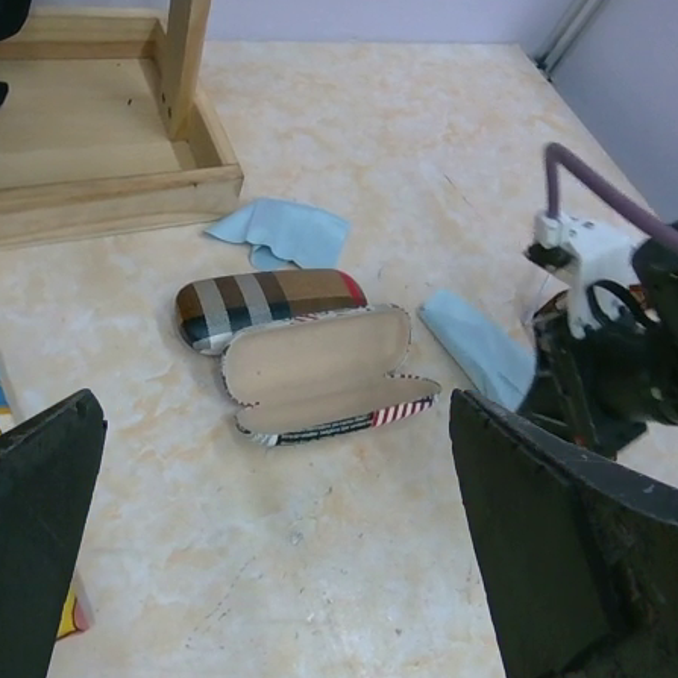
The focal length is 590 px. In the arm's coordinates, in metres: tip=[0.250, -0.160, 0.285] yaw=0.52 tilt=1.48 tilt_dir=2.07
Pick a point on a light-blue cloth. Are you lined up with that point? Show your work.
Light-blue cloth: pixel (284, 231)
Where the gripper would land if lowered vertically: (172, 603)
Error right in the picture ≈ 0.066 m
Error up in the picture ≈ 0.310 m
Picture right, in the arm's axes = (cos(yaw), sin(yaw)) = (cos(0.52), sin(0.52)) = (0.868, 0.497)
Picture up, in the arm's axes = (-sin(yaw), cos(yaw)) = (-0.497, 0.868)
Move = error right * picture right + error up * picture up = 0.066 * (0.868, 0.497) + 0.310 * (-0.497, 0.868) = (-0.097, 0.302) m
Goal = tip + move = (0.250, -0.160) + (-0.097, 0.302) = (0.153, 0.142) m
Length of the move = sqrt((-0.097)^2 + 0.302^2) = 0.317 m
Lined up (within 0.02 m)? 0.317 >= 0.02, so no
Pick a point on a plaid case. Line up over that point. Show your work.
Plaid case: pixel (216, 307)
Where the gripper would land if lowered vertically: (172, 603)
Error right in the picture ≈ 0.008 m
Error up in the picture ≈ 0.197 m
Picture right, in the arm's axes = (cos(yaw), sin(yaw)) = (cos(0.52), sin(0.52)) = (0.868, 0.497)
Picture up, in the arm's axes = (-sin(yaw), cos(yaw)) = (-0.497, 0.868)
Move = error right * picture right + error up * picture up = 0.008 * (0.868, 0.497) + 0.197 * (-0.497, 0.868) = (-0.091, 0.175) m
Goal = tip + move = (0.250, -0.160) + (-0.091, 0.175) = (0.159, 0.015) m
Length of the move = sqrt((-0.091)^2 + 0.175^2) = 0.197 m
Lined up already (within 0.02 m)? 0.197 >= 0.02, so no
